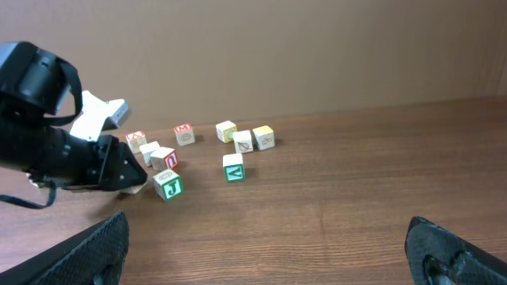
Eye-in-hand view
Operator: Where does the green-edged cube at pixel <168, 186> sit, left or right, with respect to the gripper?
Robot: Left for the green-edged cube at pixel <168, 186>.
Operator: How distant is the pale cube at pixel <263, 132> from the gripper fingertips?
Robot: 42.0 centimeters.
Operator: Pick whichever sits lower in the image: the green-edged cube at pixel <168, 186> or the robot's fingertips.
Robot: The robot's fingertips are lower in the image.
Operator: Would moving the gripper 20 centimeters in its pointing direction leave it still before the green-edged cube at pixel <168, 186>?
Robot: Yep
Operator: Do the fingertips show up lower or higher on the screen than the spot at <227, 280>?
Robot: In the picture, the fingertips appear higher than the spot at <227, 280>.
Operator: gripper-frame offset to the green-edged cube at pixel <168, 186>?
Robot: It's 14.2 centimeters left, 17.7 centimeters down and 26.2 centimeters forward.
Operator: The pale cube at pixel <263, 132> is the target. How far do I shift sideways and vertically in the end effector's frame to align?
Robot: The in-plane displacement from the gripper axis to the pale cube at pixel <263, 132> amounts to 1.0 centimeters left and 15.6 centimeters down.
